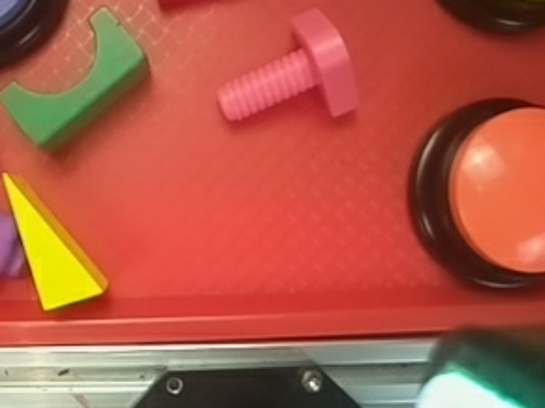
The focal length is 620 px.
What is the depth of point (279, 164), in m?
0.292
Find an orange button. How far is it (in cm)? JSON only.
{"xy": [529, 187], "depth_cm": 25.9}
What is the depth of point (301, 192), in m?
0.292
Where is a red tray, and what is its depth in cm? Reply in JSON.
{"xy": [262, 226], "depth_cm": 29.1}
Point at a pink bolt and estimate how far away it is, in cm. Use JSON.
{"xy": [320, 64], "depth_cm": 25.6}
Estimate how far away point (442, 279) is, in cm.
29.1
